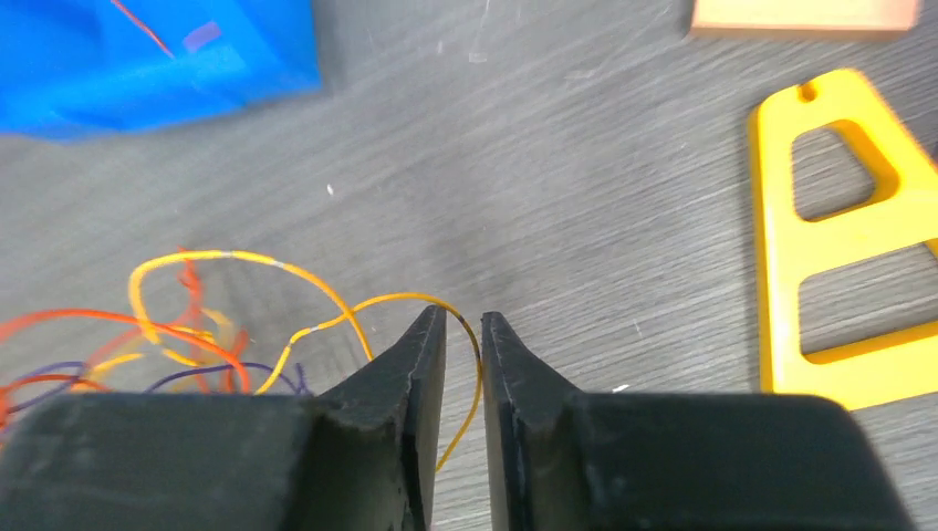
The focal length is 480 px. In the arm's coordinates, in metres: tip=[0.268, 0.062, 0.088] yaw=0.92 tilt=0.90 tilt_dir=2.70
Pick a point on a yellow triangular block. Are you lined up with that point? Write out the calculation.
Yellow triangular block: at (867, 373)
Where the gripper would land if it went straight down: (507, 301)
Error right in the image: about 0.141 m
Error up in the image: about -0.023 m
Image right, in the arm's axes = (cos(yaw), sin(yaw)) = (cos(0.92), sin(0.92)) = (0.606, 0.796)
Image up, in the arm's axes = (-sin(yaw), cos(yaw)) = (-0.796, 0.606)
Move = error right * image right + error up * image up = 0.141 * (0.606, 0.796) + (-0.023) * (-0.796, 0.606) = (0.104, 0.098) m
Goal = tip + move = (0.268, 0.062) + (0.104, 0.098) = (0.372, 0.160) m
Distance to move = sqrt(0.104^2 + 0.098^2) = 0.143 m
Lined up (within 0.02 m)? 0.143 >= 0.02, so no
